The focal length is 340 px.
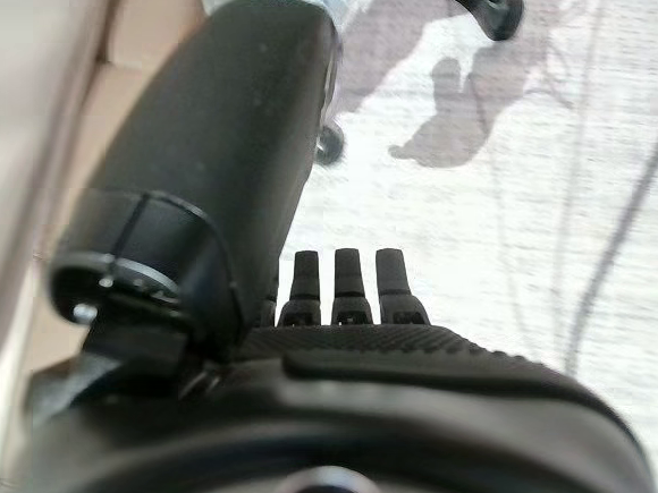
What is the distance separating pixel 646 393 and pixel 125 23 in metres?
0.887

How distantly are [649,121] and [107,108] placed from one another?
0.781m

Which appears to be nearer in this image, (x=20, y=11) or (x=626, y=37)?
(x=20, y=11)

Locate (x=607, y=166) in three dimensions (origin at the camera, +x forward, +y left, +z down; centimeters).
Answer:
(56.4, -42.5, -12.4)

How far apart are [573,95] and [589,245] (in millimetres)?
236

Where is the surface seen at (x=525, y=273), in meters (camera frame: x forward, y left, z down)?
(0.558, -0.299, 0.041)

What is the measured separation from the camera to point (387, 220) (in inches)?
22.31

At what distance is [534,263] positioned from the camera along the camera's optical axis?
55.9cm

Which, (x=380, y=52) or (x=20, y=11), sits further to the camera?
(x=380, y=52)

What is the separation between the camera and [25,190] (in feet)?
1.032

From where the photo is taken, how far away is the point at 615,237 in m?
0.560

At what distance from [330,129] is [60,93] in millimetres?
378

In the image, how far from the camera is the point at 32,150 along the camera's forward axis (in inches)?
12.21

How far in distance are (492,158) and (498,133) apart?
0.041 m

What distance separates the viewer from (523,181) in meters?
0.565

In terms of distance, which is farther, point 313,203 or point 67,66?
point 313,203

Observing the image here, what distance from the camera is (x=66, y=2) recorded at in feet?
1.002

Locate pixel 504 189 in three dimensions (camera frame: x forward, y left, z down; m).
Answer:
(0.565, -0.272, -0.090)

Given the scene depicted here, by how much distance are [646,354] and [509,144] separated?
14.79 inches

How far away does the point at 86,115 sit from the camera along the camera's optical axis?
1.221ft

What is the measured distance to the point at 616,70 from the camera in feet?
1.871
